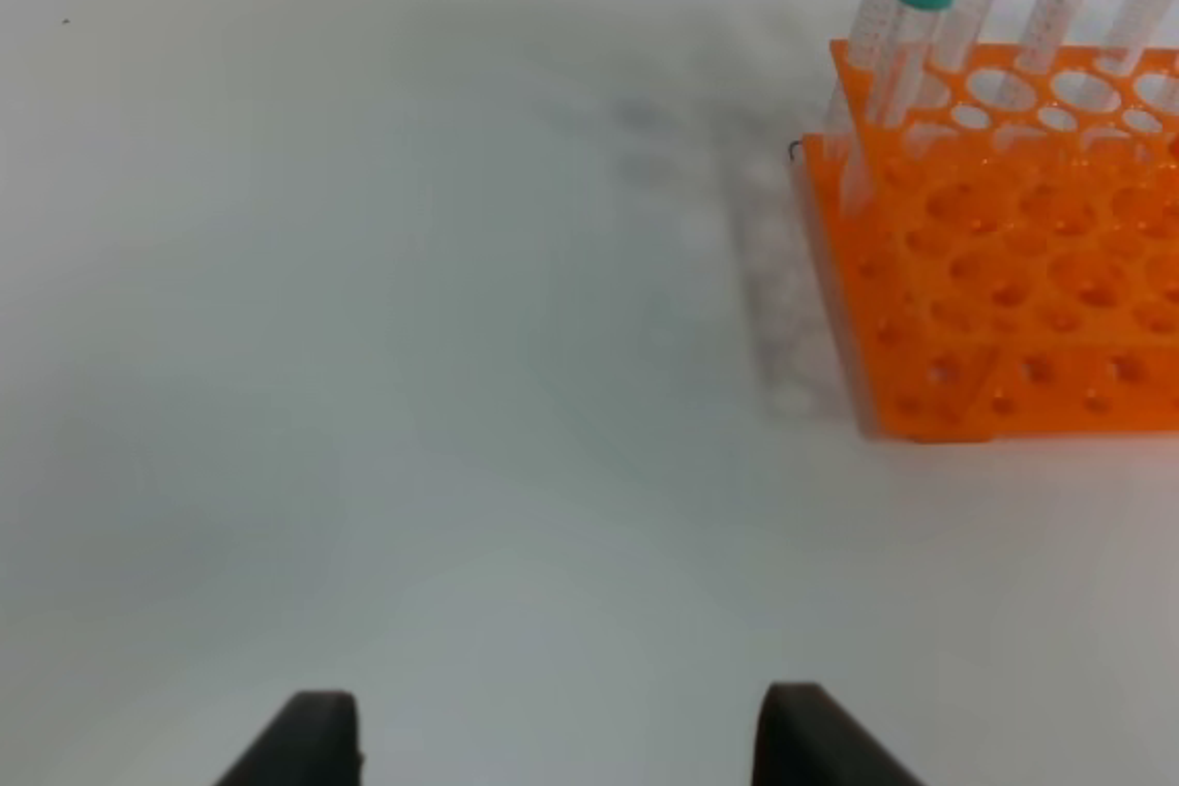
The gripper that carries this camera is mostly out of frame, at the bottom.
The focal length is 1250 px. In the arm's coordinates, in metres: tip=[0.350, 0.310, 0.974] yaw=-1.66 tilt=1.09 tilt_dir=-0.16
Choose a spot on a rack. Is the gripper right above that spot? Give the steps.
Rack: pixel (1014, 259)
Going straight down, the gripper lands: below the image
Offset right in the image: about 0.167 m
Offset up in the image: about 0.244 m
Image right, in the arm's axes = (cos(yaw), sin(yaw)) = (cos(-1.66), sin(-1.66)) = (-0.089, -0.996)
Image up, in the arm's axes = (-sin(yaw), cos(yaw)) = (0.996, -0.089)
Move = offset right * image right + offset up * image up = 0.167 * (-0.089, -0.996) + 0.244 * (0.996, -0.089) = (0.228, -0.188) m
New position = tip + move = (0.350, 0.310) + (0.228, -0.188) = (0.578, 0.122) m
Length of the move = sqrt(0.228^2 + (-0.188)^2) = 0.296 m
Lined up (within 0.02 m)? 0.296 >= 0.02, so no
